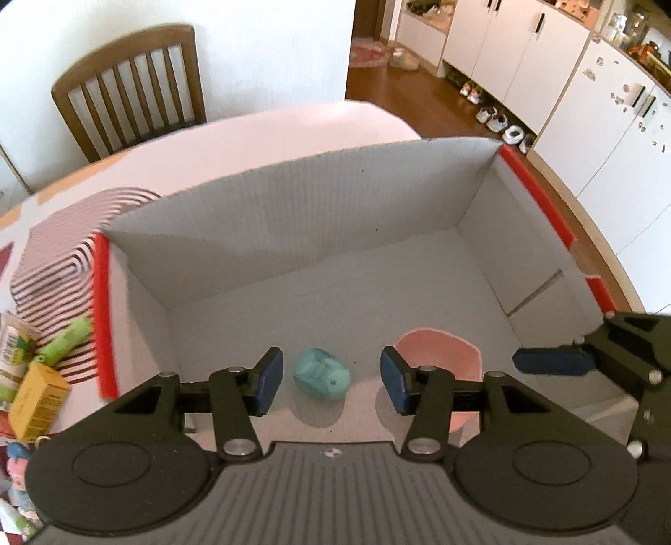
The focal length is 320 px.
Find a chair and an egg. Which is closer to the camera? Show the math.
Chair: pixel (129, 87), depth ≈ 68.2 cm
Egg: pixel (321, 374), depth ≈ 19.7 cm
Comparison: 19.7 < 68.2
Answer: egg
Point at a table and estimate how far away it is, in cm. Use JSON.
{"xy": [63, 251], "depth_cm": 24.0}
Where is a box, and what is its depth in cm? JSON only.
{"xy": [293, 218], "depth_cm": 20.0}
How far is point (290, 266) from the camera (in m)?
0.244
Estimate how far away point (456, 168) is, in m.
0.211
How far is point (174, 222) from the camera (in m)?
0.161
